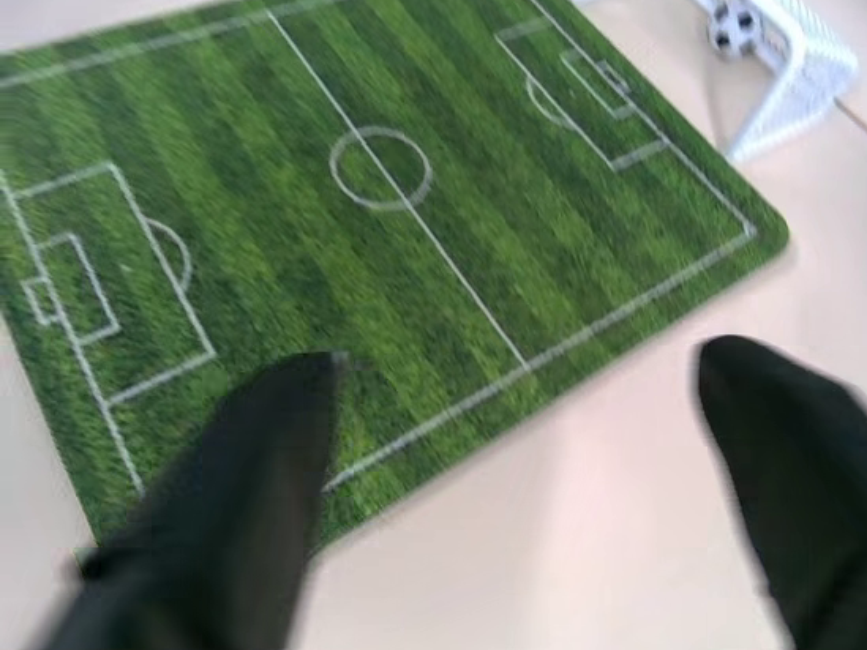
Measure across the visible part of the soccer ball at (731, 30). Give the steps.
Actual size ≈ 2.2 cm
Endpoints: (708, 30), (760, 30)
Size in the image = 760 - 708 = 52 px
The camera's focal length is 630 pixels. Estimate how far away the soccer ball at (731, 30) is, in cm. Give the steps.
Depth = focal length × actual size / size in the image = 630 × 2.2 / 52 = 26.7 cm
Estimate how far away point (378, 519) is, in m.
0.161
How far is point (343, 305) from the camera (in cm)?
18.6
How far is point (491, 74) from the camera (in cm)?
24.7
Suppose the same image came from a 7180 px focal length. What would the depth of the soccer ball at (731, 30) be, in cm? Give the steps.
Depth = focal length × actual size / size in the image = 7180 × 2.2 / 52 = 303.8 cm
